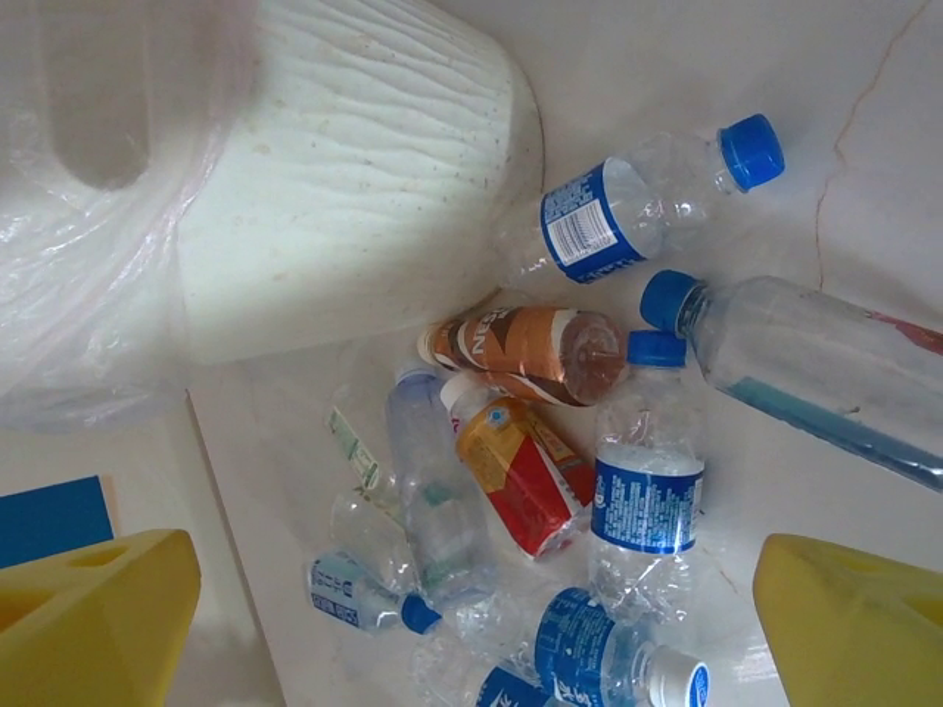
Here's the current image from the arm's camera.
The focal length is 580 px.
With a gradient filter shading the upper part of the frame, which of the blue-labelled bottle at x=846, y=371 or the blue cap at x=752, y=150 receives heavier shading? The blue cap
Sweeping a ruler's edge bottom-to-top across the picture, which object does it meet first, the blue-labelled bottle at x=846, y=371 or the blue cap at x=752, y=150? The blue-labelled bottle
